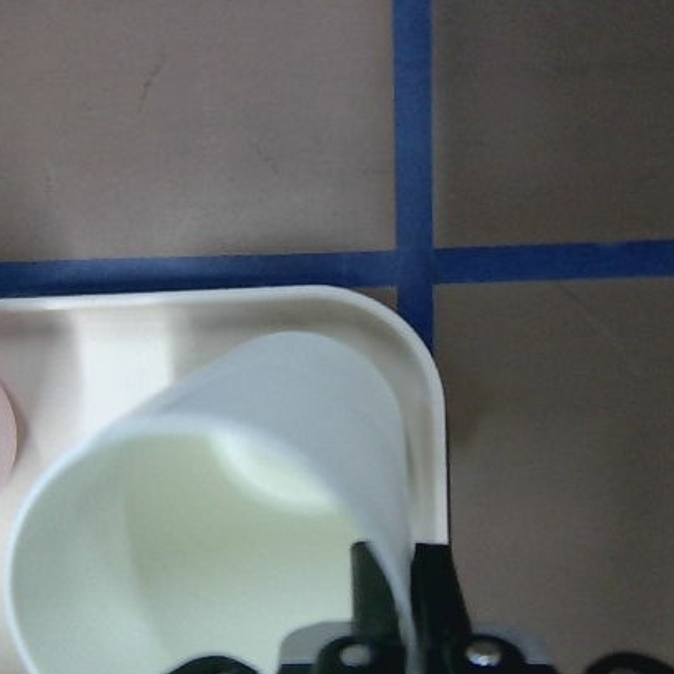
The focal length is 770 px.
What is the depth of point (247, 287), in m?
0.214
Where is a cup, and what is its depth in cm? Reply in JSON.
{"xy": [187, 535], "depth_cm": 20.3}
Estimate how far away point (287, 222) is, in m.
0.209
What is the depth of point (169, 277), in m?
0.214
